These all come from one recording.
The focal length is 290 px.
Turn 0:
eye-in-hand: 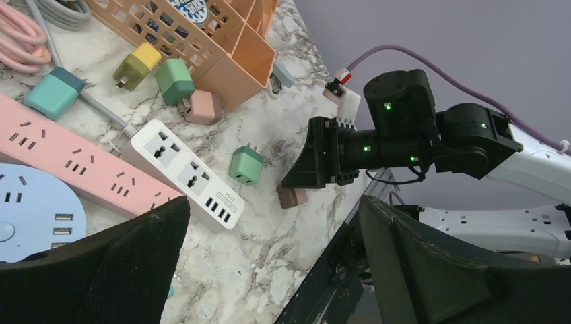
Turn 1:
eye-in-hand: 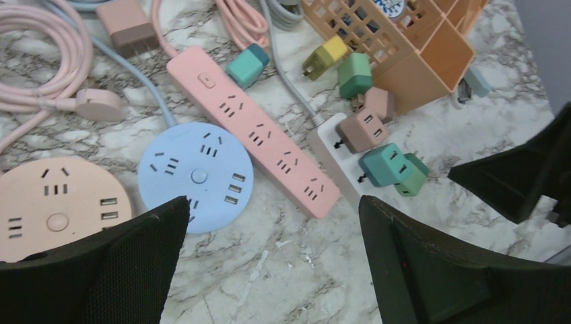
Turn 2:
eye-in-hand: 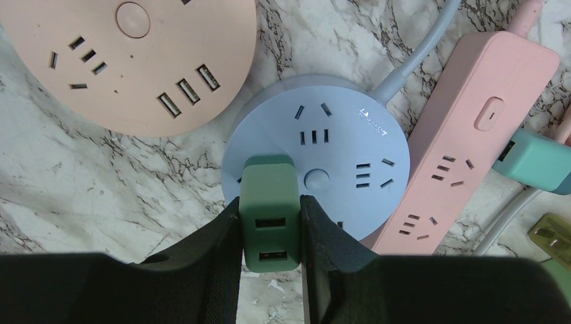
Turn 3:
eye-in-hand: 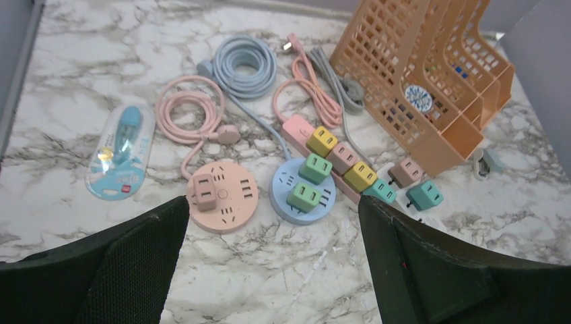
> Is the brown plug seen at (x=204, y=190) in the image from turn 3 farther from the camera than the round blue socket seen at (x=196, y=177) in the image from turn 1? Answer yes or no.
Yes
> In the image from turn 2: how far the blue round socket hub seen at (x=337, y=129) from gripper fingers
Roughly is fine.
5 centimeters
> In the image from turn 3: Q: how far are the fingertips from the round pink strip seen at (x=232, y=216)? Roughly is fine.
30 centimeters
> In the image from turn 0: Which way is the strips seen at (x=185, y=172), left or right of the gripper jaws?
Left
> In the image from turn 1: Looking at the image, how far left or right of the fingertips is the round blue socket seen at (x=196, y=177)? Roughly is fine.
8 centimeters to the left
